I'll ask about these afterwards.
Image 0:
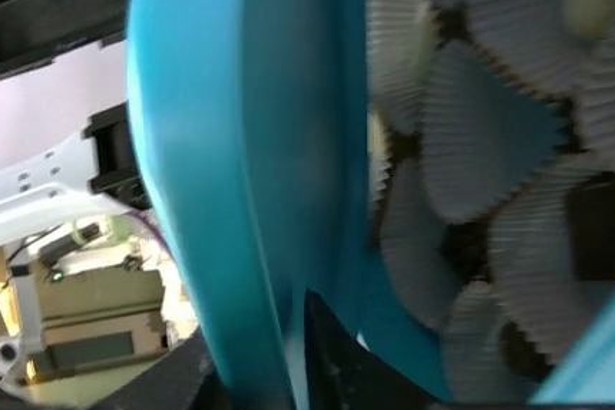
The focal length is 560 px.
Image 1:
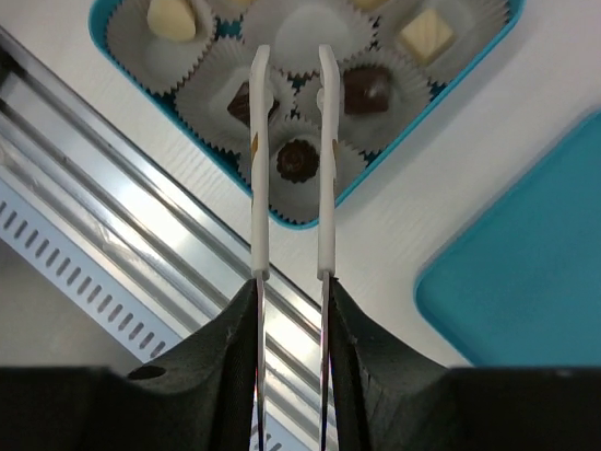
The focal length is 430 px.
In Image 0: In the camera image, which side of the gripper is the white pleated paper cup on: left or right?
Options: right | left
right

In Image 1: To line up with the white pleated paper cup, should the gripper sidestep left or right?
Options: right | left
left

